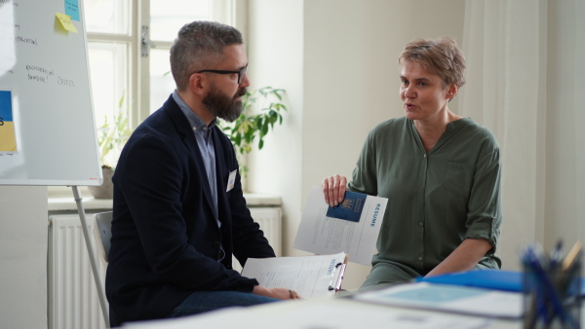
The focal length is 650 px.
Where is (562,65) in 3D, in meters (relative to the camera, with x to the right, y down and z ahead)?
(1.17, -0.43, 2.81)

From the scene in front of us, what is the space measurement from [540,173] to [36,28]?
2.15m

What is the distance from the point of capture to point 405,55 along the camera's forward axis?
2.22 metres

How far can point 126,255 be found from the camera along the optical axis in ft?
5.72

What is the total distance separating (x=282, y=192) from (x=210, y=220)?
158 centimetres

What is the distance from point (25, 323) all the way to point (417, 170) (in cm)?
177

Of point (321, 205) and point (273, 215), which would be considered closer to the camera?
point (321, 205)

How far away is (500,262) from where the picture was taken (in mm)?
2213

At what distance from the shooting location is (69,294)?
2961mm

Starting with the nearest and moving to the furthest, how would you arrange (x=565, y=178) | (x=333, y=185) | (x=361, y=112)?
1. (x=333, y=185)
2. (x=565, y=178)
3. (x=361, y=112)

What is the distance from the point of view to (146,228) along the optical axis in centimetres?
166

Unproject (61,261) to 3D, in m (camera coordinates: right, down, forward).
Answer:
(-1.04, 0.44, 2.93)

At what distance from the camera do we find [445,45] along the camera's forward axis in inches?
86.1

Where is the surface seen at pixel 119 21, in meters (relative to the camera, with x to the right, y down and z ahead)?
(-0.94, -0.77, 3.50)

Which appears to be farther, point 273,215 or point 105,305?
point 273,215

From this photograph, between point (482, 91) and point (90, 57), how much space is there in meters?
2.02

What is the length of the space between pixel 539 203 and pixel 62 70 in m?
2.06

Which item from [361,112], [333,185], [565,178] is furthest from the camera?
[361,112]

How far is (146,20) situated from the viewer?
3.50 m

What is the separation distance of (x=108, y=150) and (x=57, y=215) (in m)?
0.45

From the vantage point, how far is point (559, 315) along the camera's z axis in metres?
0.67

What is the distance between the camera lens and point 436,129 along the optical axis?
223cm
